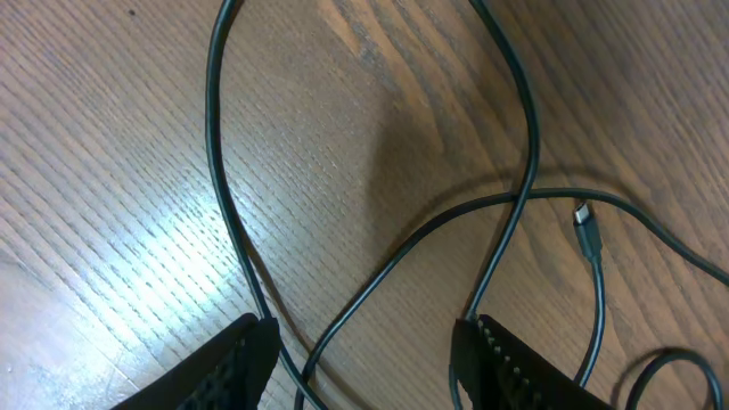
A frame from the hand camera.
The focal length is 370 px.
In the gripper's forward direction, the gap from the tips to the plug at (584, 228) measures 9.5 cm.
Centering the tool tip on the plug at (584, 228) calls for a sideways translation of 11.3 cm right.
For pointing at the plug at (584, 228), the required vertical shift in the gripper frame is down.
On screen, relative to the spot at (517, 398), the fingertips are higher.
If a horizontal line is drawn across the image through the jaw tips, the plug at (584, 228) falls above it.
